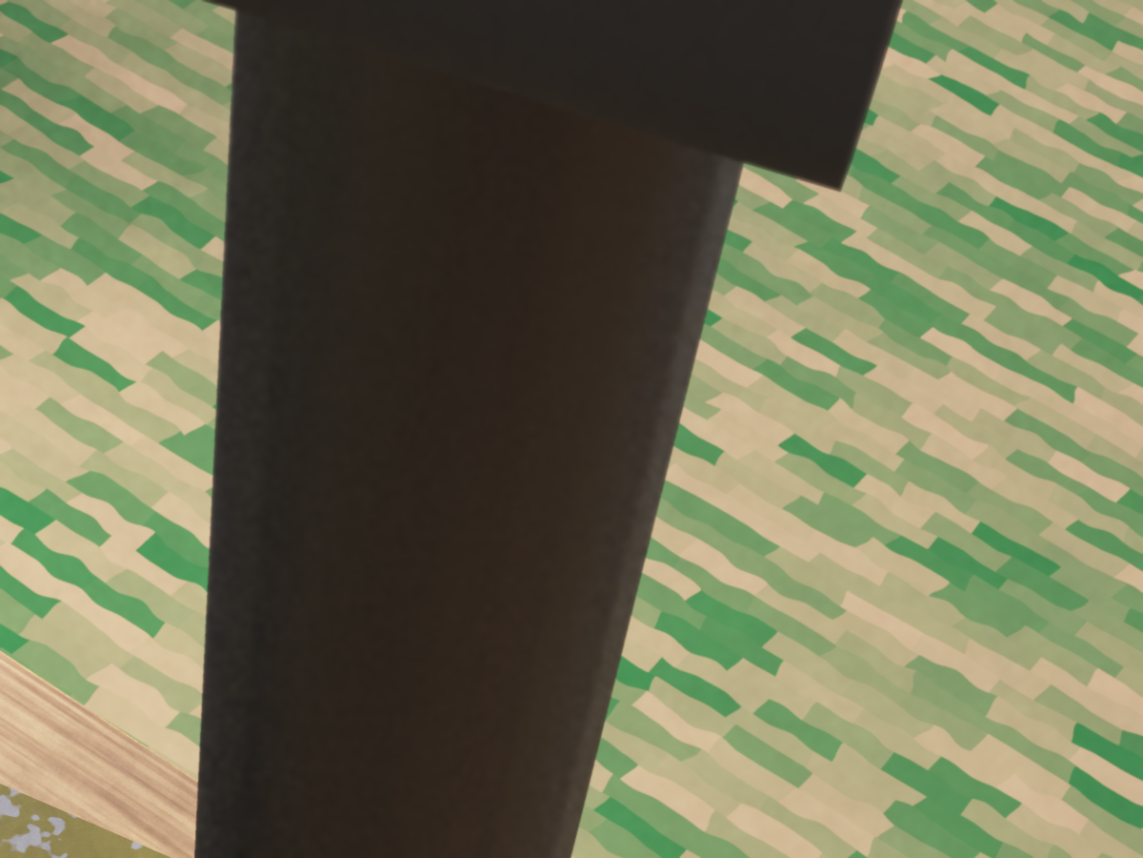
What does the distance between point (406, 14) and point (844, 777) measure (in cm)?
173.8

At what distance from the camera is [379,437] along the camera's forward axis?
0.313 metres

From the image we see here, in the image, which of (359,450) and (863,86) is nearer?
(863,86)

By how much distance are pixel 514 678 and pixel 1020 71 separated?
2.238 m

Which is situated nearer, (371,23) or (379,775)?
(371,23)

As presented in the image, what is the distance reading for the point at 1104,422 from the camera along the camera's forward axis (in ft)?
7.389

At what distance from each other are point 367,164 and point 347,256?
0.046 feet

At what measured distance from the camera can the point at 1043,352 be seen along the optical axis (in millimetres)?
2296

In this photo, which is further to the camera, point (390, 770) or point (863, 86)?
point (390, 770)

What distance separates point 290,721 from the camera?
36.4cm

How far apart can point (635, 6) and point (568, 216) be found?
41mm

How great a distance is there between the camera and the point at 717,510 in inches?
83.46

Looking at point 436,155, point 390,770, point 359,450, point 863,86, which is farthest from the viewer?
point 390,770

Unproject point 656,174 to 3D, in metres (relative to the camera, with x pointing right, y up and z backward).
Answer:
(0.007, 0.022, -0.286)

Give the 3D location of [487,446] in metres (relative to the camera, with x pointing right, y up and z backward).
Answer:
(-0.008, -0.002, -0.312)

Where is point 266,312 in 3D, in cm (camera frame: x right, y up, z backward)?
(-2.8, 1.1, -31.1)

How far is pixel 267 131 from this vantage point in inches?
11.51

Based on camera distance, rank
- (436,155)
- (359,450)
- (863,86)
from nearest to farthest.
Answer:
(863,86), (436,155), (359,450)

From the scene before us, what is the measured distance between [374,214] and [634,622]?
1.752 meters

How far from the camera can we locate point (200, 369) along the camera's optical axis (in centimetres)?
213.1

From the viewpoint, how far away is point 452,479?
1.039 ft

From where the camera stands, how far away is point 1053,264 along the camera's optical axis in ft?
7.780

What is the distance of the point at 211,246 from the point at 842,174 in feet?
6.497
